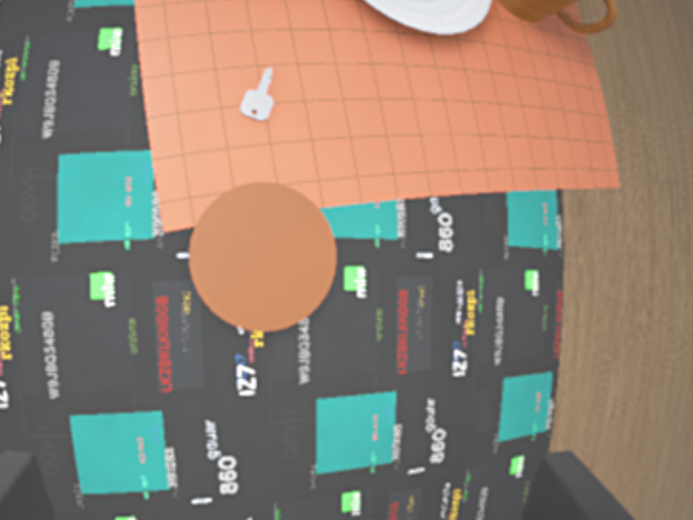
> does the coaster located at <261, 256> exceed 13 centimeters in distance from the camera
Yes.
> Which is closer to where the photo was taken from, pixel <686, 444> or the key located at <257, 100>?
The key located at <257, 100>.
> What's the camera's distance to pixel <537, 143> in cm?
38.8 centimeters.
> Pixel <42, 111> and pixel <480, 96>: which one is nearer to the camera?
Pixel <42, 111>.
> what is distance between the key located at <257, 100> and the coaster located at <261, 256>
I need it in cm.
10.4 centimeters.
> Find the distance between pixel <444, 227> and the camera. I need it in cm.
34.7 centimeters.
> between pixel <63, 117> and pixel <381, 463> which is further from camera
Pixel <381, 463>.
